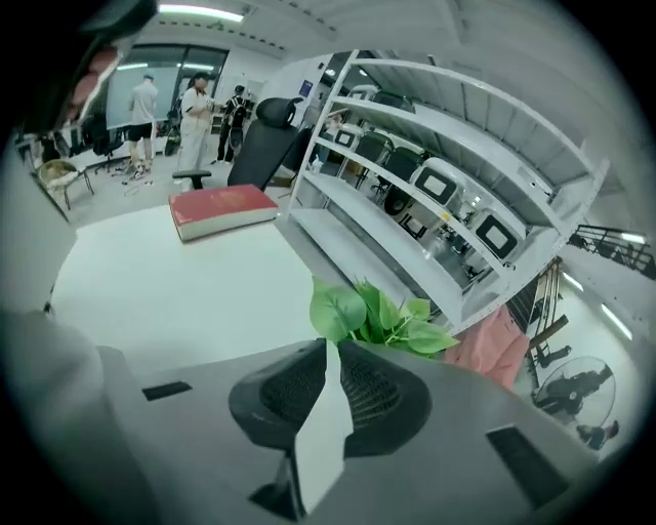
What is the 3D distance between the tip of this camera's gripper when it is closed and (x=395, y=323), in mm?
108

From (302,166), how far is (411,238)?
1.334m

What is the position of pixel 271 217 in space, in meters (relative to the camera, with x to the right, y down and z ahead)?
(-0.184, -0.137, 0.448)

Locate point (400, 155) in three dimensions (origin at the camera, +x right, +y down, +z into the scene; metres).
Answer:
(0.544, -0.842, 1.013)

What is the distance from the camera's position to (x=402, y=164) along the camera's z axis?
1.026 m

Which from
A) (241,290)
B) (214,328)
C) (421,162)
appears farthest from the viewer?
(421,162)

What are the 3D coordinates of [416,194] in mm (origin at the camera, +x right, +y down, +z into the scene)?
(526, -418, 834)

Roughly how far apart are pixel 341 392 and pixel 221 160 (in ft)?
12.817

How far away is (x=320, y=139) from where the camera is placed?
1.229 meters

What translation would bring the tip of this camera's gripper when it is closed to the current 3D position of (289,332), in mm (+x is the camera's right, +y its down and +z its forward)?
(-67, 73, 152)

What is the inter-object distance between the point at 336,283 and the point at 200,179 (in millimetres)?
1385

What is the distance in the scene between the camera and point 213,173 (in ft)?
6.770

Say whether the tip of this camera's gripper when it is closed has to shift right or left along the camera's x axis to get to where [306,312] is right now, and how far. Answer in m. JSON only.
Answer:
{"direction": "left", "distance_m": 0.041}

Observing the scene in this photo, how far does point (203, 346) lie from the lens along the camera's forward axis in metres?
0.179

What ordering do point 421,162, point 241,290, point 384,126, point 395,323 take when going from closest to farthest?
1. point 395,323
2. point 241,290
3. point 421,162
4. point 384,126

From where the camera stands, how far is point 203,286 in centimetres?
23.9

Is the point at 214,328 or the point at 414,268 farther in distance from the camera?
the point at 414,268

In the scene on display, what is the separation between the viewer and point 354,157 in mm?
1062

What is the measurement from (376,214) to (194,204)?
1430 mm

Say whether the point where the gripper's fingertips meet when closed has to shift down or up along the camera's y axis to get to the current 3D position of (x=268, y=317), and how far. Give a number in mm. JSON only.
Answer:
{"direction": "down", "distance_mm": 47}

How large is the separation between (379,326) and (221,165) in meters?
3.654

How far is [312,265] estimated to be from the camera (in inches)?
61.76

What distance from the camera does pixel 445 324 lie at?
3.344 feet

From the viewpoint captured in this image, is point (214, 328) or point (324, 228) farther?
point (324, 228)

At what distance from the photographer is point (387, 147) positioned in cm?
103.0

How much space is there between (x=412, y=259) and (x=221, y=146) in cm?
379.6

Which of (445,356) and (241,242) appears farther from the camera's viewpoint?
(445,356)
